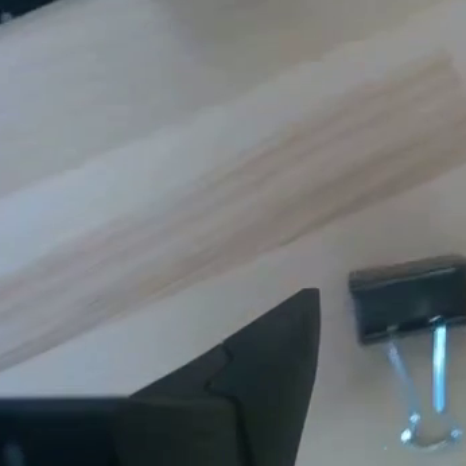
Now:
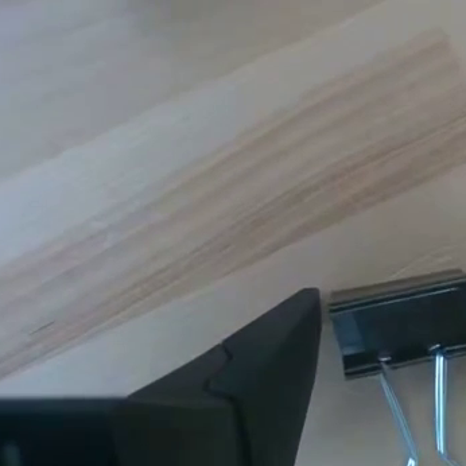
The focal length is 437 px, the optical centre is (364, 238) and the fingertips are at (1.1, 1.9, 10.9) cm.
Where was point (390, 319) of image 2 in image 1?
[398, 295]
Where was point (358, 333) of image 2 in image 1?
[372, 307]
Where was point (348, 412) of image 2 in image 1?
[361, 374]
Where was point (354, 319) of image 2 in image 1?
[368, 296]
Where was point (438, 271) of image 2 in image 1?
[439, 255]
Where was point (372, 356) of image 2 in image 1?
[383, 326]
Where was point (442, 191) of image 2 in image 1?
[441, 189]
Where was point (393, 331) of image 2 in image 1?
[401, 306]
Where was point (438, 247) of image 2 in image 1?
[438, 235]
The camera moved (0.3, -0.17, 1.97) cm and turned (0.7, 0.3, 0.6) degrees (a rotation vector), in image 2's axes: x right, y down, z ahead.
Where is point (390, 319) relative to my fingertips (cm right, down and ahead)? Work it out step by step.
In image 1: (398, 295)
Lens distortion: small
Corrected for the turn = (398, 295) rotated by (-0.7, -0.3, -0.6) degrees = (396, 300)
Shift in y = 300 - 319 = -19 px
Pixels from centre = 300 - 238 = 62 px
Depth = (focal length * move down - pixels from centre * move ahead) / shift = (437 * (-0.17) - 62 * 1.97) / (-19) = (-74.29 - 122.14) / (-19) = -196.43 / (-19) = 10.3 cm
Right of the camera = (x - centre x) * depth / focal length = (390 - 364) * 10.3 / 437 = 0.6 cm
Down from the camera = (y - centre y) * depth / focal length = (319 - 238) * 10.3 / 437 = 1.9 cm
From the fingertips = (right, down, depth) - fingertips = (0.6, 1.9, 10.3) - (1.1, 1.9, 10.9) = (-0.5, 0.0, -0.6) cm
Between the fingers? yes
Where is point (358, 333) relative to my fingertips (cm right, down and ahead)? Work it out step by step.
In image 1: (372, 307)
Lens distortion: small
Corrected for the turn = (372, 307) rotated by (-0.7, -0.3, -0.6) degrees = (370, 312)
Shift in y = 312 - 333 = -21 px
Pixels from centre = 312 - 238 = 74 px
Depth = (focal length * move down - pixels from centre * move ahead) / shift = (437 * (-0.17) - 74 * 1.97) / (-21) = (-74.29 - 145.78) / (-21) = -220.07 / (-21) = 10.5 cm
Right of the camera = (x - centre x) * depth / focal length = (358 - 364) * 10.5 / 437 = -0.1 cm
Down from the camera = (y - centre y) * depth / focal length = (333 - 238) * 10.5 / 437 = 2.3 cm
From the fingertips = (right, down, depth) - fingertips = (-0.1, 2.3, 10.5) - (1.1, 1.9, 10.9) = (-1.2, 0.4, -0.4) cm
Between the fingers? yes
